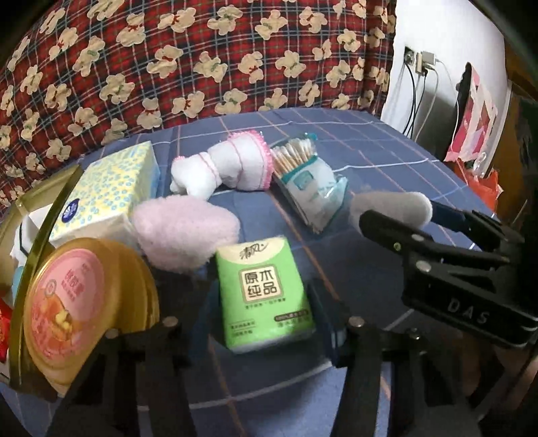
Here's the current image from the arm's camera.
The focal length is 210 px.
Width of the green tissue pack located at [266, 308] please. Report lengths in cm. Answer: 4.6
